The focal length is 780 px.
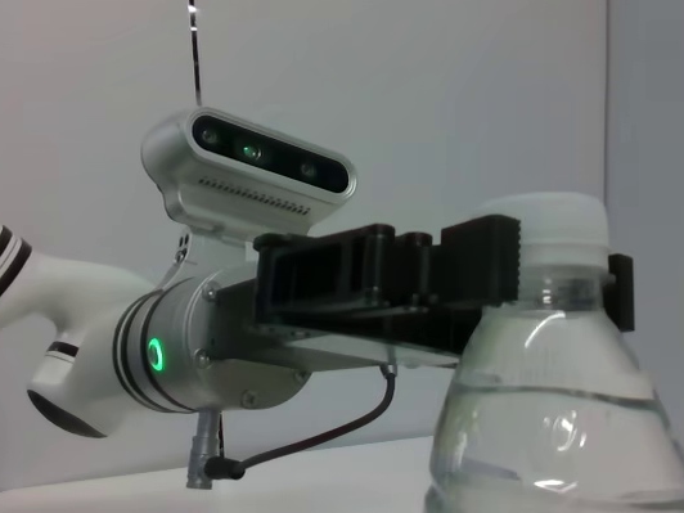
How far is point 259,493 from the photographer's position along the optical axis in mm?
674

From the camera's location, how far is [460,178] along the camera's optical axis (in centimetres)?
76.4

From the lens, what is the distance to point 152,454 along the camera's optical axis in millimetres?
734

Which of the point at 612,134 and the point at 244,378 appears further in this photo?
the point at 612,134

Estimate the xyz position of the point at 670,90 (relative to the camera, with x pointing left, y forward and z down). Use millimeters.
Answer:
(-290, 685, -147)

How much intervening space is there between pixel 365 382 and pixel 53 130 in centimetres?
37.2

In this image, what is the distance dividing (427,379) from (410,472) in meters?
0.111

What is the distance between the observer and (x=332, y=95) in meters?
0.726

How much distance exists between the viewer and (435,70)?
74.4 cm

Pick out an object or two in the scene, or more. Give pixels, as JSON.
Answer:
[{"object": "bottle", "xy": [558, 451]}]

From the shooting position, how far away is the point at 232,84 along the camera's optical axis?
705 millimetres

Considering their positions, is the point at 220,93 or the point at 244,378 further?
the point at 220,93

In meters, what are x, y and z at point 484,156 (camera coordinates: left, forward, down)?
(-0.141, 0.767, -0.099)

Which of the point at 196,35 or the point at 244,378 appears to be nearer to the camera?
the point at 244,378

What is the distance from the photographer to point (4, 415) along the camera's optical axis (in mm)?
699

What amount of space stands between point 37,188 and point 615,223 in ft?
1.802

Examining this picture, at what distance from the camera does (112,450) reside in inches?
28.54

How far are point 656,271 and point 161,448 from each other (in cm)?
48.9
